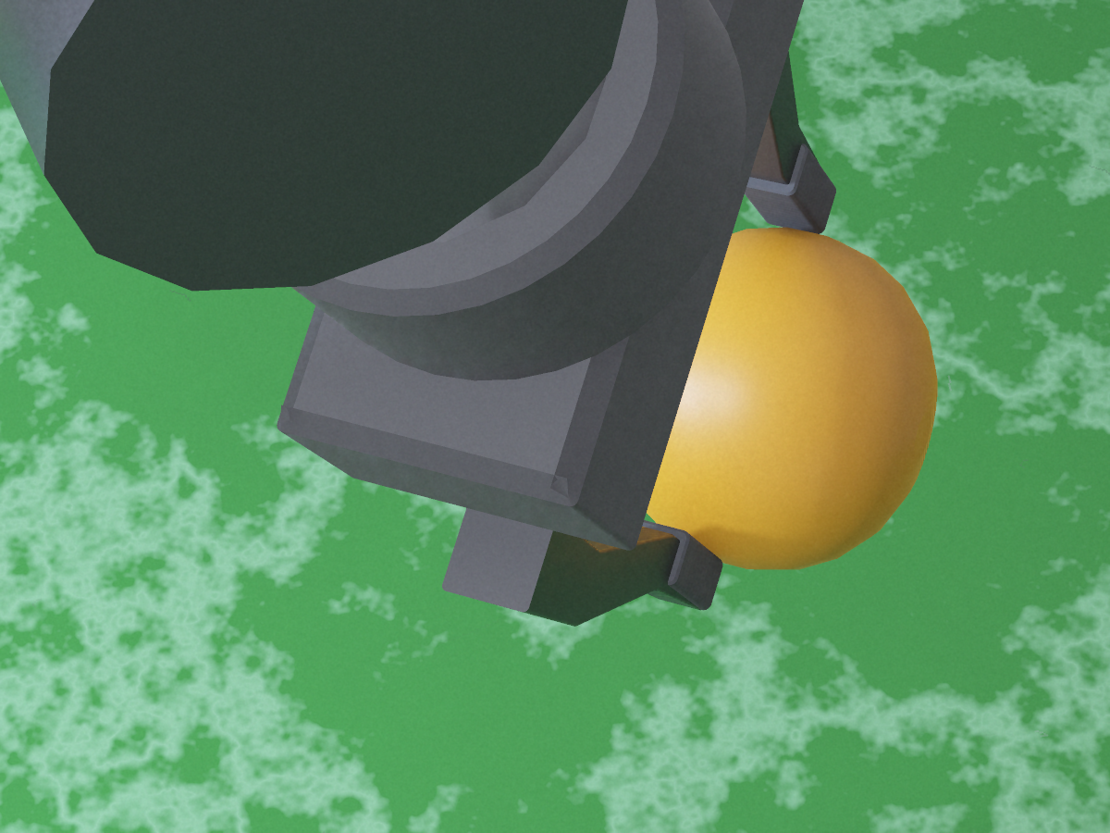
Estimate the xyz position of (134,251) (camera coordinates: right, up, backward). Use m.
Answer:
(-0.049, 0.019, -0.369)

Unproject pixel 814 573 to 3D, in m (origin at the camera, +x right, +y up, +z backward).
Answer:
(0.065, -0.039, -0.804)

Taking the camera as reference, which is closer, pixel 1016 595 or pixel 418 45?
pixel 418 45

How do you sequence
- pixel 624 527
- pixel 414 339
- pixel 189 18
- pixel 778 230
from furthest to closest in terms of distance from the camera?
pixel 778 230 → pixel 624 527 → pixel 414 339 → pixel 189 18

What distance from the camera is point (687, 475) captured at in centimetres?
59.1

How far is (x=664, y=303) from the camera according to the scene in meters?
0.466

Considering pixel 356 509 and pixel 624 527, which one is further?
pixel 356 509

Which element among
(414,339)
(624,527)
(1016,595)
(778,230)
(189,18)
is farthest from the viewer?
(1016,595)

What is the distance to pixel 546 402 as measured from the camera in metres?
0.472

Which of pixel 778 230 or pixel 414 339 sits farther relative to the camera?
pixel 778 230

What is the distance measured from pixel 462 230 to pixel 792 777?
0.357 m

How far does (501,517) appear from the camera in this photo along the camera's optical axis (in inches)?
20.35

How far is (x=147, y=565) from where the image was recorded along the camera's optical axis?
0.811m

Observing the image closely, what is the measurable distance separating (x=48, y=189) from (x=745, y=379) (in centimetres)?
35.4

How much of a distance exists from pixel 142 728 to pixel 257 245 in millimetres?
422

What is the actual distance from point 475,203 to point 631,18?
0.061 meters

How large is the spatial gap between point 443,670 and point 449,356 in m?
0.337

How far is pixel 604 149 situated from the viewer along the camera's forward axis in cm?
43.5

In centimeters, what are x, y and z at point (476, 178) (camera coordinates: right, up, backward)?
(-0.9, 2.9, -38.5)

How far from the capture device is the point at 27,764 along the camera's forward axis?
0.778 metres

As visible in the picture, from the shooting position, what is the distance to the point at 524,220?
43.6cm

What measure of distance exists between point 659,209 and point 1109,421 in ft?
1.332

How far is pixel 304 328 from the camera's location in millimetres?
854
